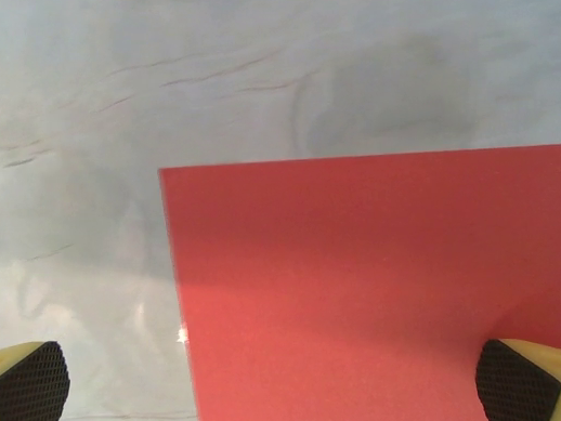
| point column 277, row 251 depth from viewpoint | 0.10 metres |
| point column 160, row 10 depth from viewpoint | 0.09 metres |
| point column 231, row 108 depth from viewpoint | 0.09 metres |
